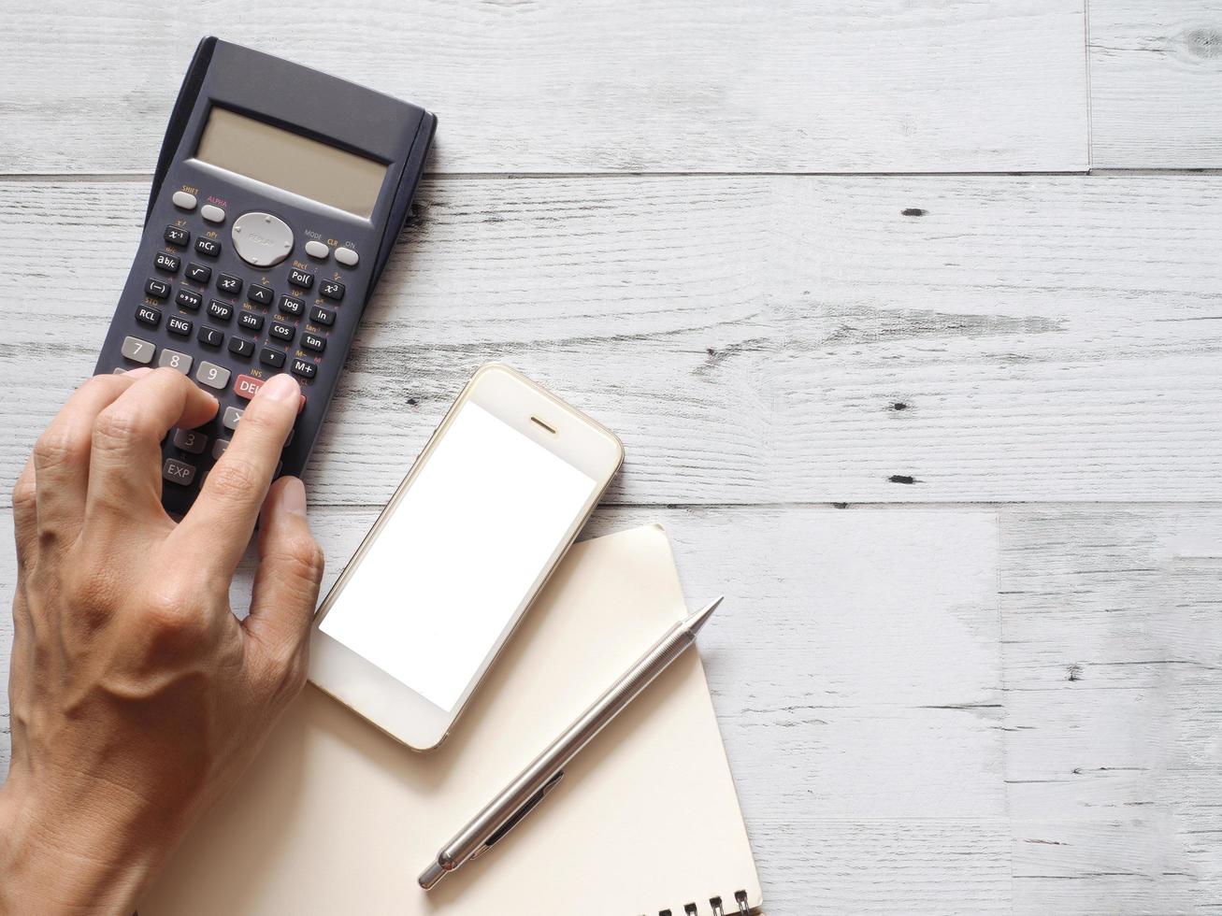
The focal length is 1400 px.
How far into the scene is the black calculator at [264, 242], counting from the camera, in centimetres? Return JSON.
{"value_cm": 45.4}

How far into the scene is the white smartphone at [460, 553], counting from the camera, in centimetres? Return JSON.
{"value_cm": 46.5}

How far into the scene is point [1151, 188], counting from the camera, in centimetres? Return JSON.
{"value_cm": 47.9}

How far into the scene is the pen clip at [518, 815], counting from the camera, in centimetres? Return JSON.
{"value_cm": 46.4}

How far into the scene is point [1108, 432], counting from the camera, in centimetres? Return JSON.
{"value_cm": 48.1}

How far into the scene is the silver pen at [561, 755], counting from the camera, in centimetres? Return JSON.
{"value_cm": 46.2}

